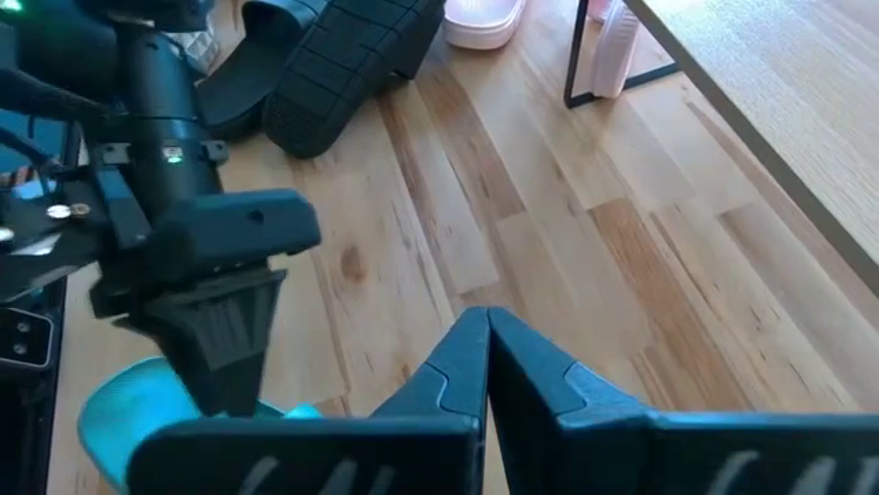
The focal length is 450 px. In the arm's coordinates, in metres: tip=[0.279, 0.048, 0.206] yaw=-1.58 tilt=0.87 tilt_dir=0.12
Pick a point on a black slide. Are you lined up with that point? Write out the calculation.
Black slide: pixel (367, 40)
Where the gripper would land if it went straight down: (510, 434)
Gap right in the image ≈ -0.111 m
Gap up in the image ≈ 0.336 m
Image right, in the arm's axes = (cos(yaw), sin(yaw)) = (cos(-1.58), sin(-1.58)) = (-0.009, -1.000)
Image up, in the arm's axes = (-sin(yaw), cos(yaw)) = (1.000, -0.009)
Move = gap right × image right + gap up × image up = -0.111 × (-0.009, -1.000) + 0.336 × (1.000, -0.009) = (0.337, 0.108) m
New position = tip + move = (0.279, 0.048) + (0.337, 0.108) = (0.616, 0.156) m
Distance to move = √(0.337² + 0.108²) = 0.354 m
Lined up (within 0.02 m)? 0.354 ≥ 0.02, so no
